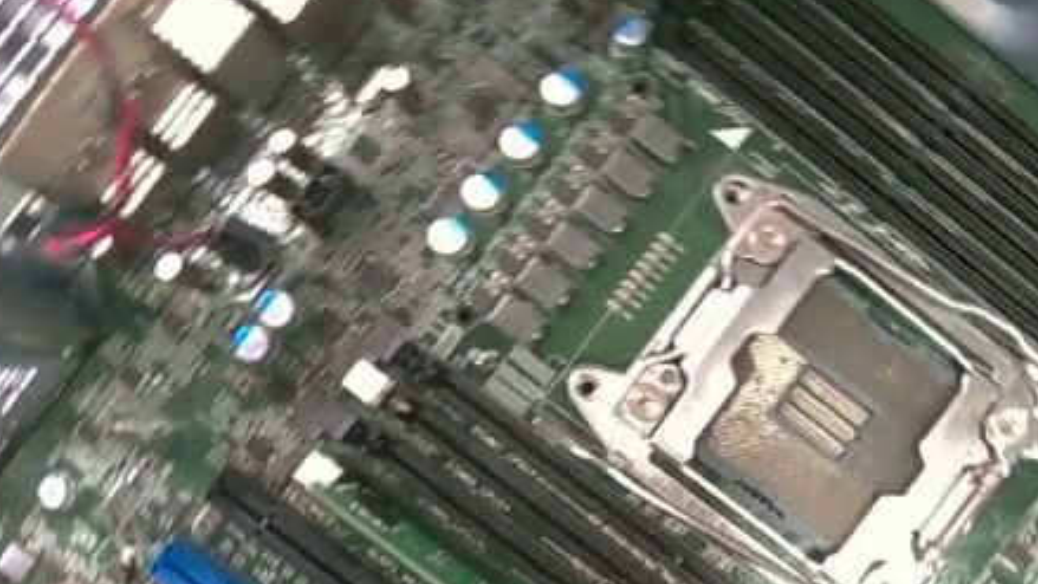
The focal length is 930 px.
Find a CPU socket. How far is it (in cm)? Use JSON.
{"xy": [824, 410], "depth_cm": 21.8}
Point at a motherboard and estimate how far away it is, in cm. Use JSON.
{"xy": [618, 303], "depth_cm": 21.8}
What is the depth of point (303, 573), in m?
0.209
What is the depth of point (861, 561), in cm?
21.6
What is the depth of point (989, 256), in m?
0.220
